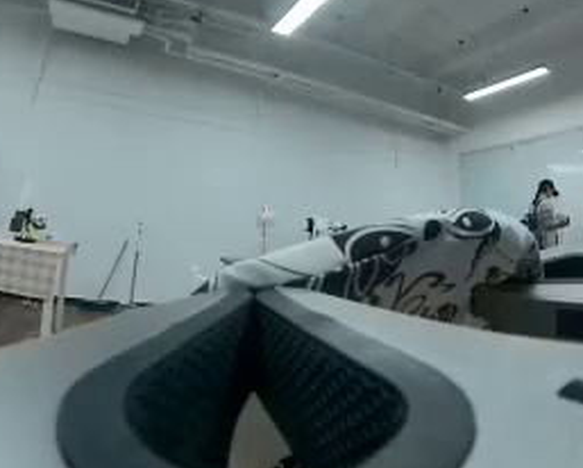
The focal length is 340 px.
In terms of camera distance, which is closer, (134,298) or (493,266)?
(493,266)

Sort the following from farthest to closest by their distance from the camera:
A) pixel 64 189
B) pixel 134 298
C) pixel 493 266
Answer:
pixel 134 298
pixel 64 189
pixel 493 266

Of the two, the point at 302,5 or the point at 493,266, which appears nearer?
the point at 493,266

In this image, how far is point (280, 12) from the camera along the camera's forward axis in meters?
3.74

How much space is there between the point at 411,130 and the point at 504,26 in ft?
7.53

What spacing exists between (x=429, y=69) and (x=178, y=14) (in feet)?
13.76

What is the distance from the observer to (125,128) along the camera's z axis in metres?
3.36

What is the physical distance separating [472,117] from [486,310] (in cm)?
655.8

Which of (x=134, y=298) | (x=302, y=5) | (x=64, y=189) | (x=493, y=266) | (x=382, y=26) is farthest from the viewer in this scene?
(x=382, y=26)

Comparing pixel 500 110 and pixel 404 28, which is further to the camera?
pixel 500 110

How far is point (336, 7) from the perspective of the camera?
365.3cm

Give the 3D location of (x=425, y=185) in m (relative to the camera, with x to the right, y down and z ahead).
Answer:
(2.322, -0.757, 5.829)

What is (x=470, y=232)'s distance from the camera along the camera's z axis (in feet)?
0.78

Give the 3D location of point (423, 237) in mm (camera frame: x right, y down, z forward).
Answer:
(90, 5, 237)

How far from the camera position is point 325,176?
4727 mm

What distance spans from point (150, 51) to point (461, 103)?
5.47 m

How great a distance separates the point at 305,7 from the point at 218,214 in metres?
2.46

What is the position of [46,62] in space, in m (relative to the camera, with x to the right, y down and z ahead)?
(-2.666, -1.702, 2.814)

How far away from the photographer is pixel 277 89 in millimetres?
4318

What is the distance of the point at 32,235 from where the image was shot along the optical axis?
1896 millimetres

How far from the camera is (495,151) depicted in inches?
209.09

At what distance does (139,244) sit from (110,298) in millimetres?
679

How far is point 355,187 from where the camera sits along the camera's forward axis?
196.73 inches
